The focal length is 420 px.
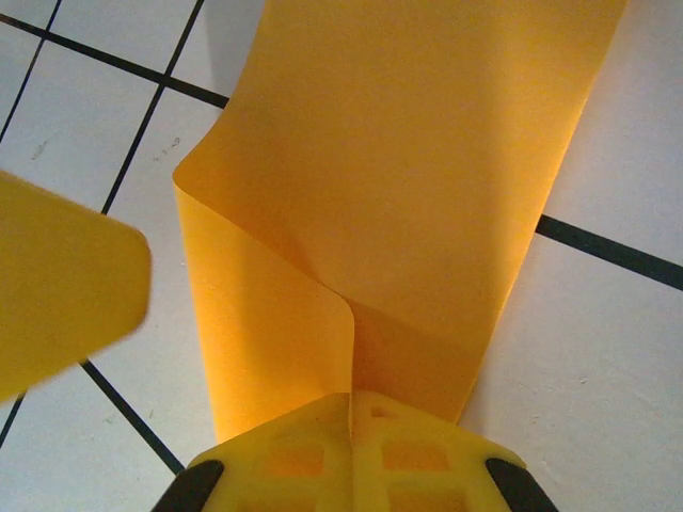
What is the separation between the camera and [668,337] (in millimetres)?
72

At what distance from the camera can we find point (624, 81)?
8.2cm

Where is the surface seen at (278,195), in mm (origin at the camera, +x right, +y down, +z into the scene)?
(-17, -18, 114)

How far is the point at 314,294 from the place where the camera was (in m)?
0.104

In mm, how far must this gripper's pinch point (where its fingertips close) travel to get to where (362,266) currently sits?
34

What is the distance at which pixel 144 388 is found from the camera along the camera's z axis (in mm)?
129

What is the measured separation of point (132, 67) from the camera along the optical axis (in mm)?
161

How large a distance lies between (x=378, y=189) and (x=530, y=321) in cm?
4.4

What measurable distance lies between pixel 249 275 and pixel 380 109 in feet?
0.180

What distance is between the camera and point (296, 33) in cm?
12.2

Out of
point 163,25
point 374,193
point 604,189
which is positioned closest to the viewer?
point 604,189

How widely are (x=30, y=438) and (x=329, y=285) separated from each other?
134mm

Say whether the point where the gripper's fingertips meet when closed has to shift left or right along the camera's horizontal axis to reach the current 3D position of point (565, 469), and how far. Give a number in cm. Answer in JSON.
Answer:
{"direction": "right", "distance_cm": 3.9}

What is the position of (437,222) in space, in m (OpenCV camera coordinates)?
(0.021, -0.008, 0.093)

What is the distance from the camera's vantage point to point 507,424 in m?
0.082

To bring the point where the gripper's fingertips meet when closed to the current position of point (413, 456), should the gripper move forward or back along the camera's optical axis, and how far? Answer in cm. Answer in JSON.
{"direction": "back", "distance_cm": 2.2}

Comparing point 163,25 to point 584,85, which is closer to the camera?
point 584,85

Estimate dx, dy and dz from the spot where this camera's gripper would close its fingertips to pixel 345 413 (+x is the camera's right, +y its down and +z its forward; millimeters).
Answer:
(-1, -6, -14)

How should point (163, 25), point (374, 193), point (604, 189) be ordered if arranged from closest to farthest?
point (604, 189), point (374, 193), point (163, 25)

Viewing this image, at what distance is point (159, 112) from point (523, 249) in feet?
0.425

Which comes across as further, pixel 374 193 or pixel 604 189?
pixel 374 193

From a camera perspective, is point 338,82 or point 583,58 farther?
point 338,82

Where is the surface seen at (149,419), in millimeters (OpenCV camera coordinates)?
(-58, 48, 126)

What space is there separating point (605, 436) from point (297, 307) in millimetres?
69

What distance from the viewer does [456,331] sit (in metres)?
0.088

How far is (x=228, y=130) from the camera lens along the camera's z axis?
128mm

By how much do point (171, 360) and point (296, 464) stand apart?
0.070 meters
